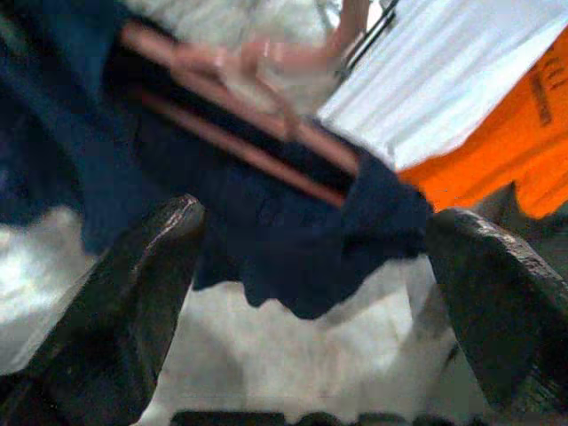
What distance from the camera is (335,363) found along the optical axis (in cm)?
86.6

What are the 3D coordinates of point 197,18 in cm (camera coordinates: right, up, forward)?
(-27.2, 60.8, 113.6)

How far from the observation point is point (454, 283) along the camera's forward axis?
3.51 inches

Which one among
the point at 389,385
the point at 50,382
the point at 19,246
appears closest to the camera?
the point at 50,382

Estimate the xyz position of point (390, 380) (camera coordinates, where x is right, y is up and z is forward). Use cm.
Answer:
(26.8, -42.4, 89.6)

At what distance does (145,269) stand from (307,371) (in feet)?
2.802

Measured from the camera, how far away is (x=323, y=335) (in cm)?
88.3

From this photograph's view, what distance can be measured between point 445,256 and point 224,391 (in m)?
0.782

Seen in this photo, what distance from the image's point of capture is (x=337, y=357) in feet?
2.869

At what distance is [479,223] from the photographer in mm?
88

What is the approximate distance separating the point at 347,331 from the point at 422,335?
8.99 inches

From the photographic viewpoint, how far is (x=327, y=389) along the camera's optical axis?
0.839 meters

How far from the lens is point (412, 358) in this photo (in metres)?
0.938

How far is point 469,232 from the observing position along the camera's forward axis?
8.5 cm

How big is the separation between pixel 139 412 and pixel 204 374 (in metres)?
0.765

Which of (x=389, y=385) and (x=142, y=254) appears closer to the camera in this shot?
(x=142, y=254)

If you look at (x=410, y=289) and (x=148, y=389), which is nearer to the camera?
(x=148, y=389)
